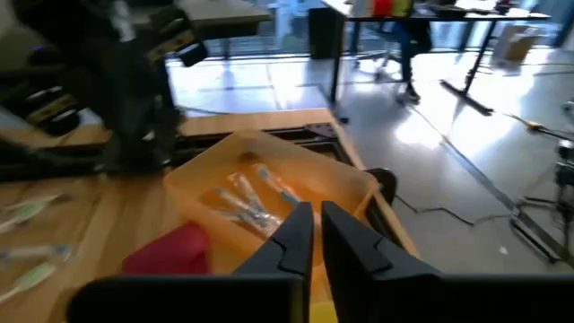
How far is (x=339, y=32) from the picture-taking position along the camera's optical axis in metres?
2.344

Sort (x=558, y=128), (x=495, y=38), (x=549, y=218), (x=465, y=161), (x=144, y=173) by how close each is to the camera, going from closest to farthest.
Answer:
(x=144, y=173) < (x=549, y=218) < (x=465, y=161) < (x=558, y=128) < (x=495, y=38)

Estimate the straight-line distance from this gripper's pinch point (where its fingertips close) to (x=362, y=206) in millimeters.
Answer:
301

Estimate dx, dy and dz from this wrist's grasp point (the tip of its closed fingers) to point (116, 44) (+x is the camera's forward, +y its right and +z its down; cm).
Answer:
(15.2, -17.1, -12.4)

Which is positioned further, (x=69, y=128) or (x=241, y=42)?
(x=241, y=42)

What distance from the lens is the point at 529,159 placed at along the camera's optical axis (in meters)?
2.068

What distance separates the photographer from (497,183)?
73.03 inches

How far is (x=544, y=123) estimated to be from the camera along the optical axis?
2.451 m

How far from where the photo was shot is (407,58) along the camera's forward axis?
2.799 metres

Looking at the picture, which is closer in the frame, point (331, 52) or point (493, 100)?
point (493, 100)

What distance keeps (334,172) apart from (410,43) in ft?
8.714

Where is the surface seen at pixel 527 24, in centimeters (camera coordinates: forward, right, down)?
(336.4, 274.7, -159.7)

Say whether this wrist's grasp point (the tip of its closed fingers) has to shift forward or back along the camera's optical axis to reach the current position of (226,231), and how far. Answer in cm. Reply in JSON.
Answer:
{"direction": "forward", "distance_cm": 26.3}

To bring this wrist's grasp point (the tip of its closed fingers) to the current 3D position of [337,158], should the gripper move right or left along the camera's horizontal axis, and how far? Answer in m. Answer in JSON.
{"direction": "right", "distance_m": 0.073}

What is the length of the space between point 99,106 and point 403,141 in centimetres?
224.1

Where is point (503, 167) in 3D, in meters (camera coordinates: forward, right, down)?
(1.987, 1.454, 0.044)

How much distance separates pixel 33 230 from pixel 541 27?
474.3 cm

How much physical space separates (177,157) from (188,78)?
2.845 metres

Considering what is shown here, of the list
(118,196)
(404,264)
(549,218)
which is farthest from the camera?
(549,218)

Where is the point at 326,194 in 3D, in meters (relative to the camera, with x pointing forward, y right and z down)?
(0.477, 0.055, 0.054)

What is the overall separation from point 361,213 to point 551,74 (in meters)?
4.346

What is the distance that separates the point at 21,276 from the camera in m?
0.348

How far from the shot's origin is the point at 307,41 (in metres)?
3.572

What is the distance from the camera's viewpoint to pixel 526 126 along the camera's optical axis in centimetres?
244.4

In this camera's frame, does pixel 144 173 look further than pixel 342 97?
No

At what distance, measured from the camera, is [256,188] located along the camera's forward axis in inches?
18.85

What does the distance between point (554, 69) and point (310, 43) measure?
303.5 centimetres
